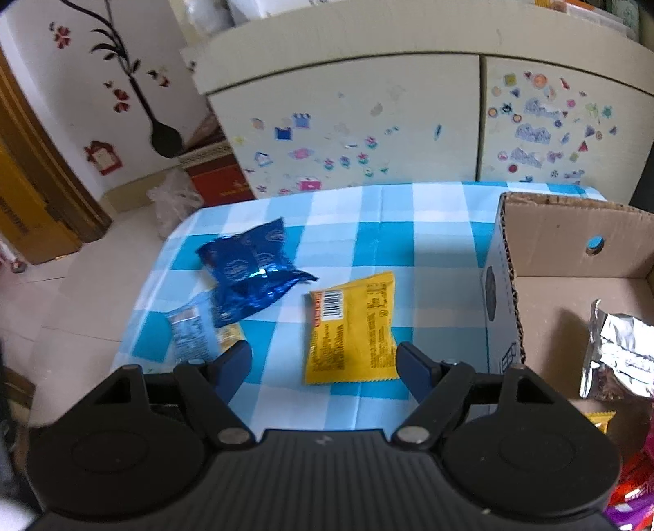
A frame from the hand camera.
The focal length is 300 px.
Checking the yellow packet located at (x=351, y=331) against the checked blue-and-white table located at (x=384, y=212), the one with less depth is the yellow packet.
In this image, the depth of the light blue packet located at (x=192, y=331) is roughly twenty-four centimetres.
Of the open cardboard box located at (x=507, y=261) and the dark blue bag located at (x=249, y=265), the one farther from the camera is the dark blue bag.
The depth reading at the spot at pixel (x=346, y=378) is twenty centimetres.
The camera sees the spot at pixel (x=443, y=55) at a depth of nineteen centimetres.
